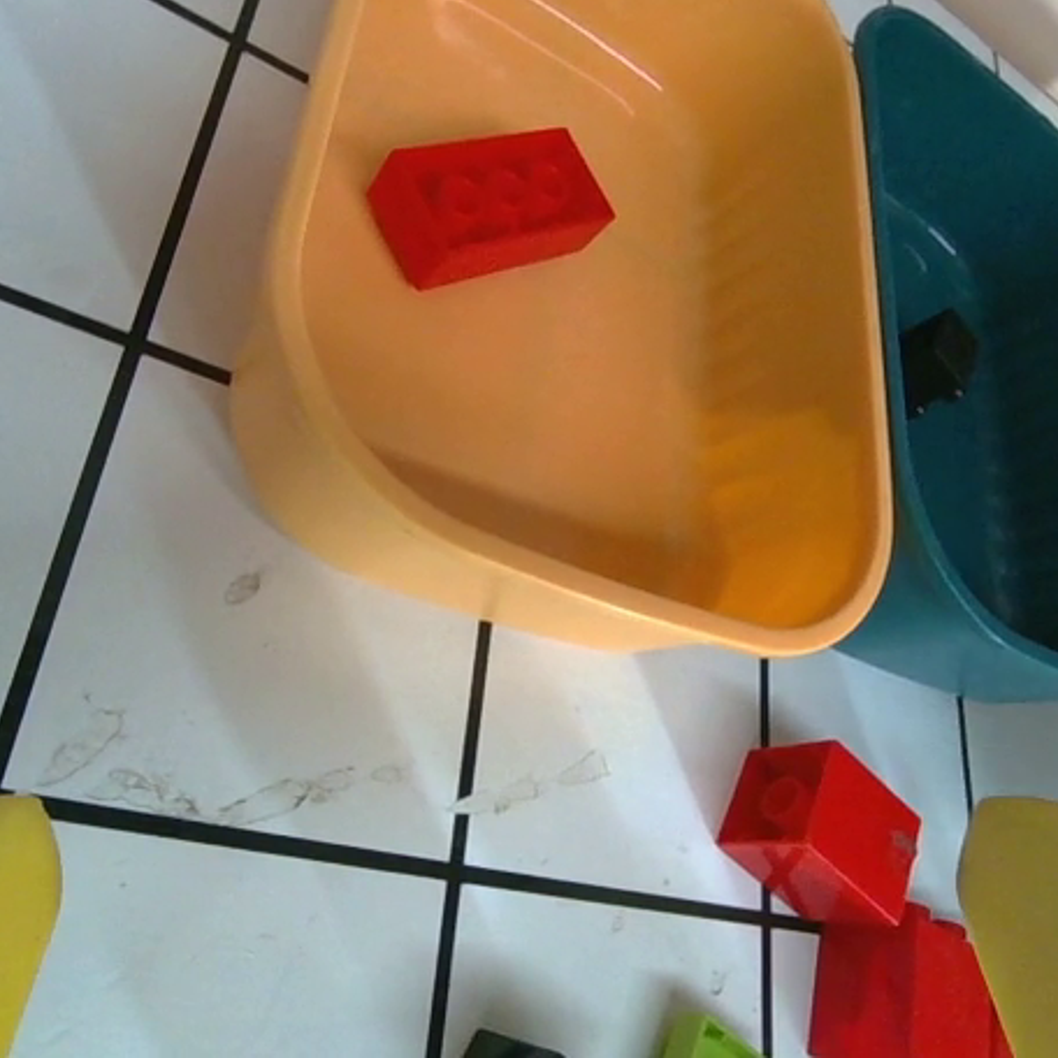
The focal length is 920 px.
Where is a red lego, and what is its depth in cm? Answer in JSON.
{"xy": [488, 205], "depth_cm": 24.8}
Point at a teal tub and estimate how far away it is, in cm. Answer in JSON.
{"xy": [1045, 560], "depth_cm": 35.1}
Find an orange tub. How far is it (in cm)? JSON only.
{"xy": [618, 444], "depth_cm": 27.3}
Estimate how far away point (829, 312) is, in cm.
26.2
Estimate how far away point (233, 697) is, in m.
0.196
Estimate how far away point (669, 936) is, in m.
0.235
